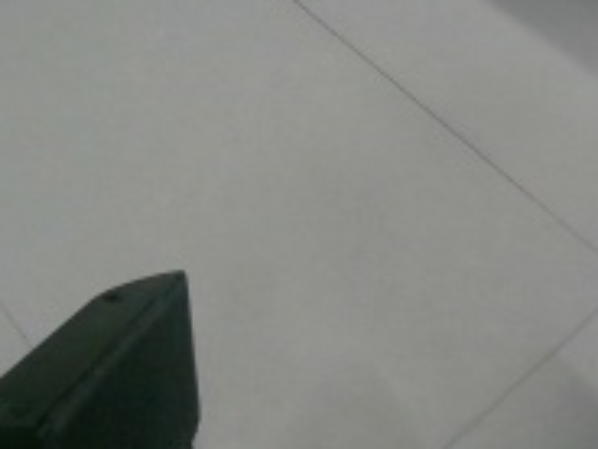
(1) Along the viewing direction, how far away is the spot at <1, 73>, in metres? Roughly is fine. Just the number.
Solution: 0.17
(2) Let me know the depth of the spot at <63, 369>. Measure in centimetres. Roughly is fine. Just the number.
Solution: 7
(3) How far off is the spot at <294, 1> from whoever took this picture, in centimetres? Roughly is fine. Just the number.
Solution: 18
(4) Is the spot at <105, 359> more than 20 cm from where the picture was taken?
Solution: No
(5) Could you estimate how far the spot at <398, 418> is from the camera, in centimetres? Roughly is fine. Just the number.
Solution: 12
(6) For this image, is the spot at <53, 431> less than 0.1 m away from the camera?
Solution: Yes
